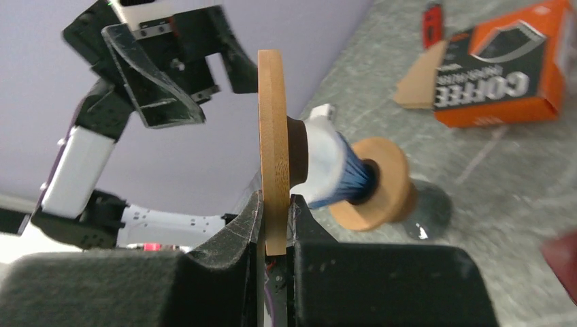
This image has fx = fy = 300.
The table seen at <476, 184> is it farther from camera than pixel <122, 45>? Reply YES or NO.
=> YES
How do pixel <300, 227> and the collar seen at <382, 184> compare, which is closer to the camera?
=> pixel <300, 227>
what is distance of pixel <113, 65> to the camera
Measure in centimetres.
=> about 35.8 cm
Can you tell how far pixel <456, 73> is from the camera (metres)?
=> about 0.410 m
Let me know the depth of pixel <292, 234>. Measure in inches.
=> about 3.6 in
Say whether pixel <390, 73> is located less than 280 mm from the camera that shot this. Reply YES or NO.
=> NO
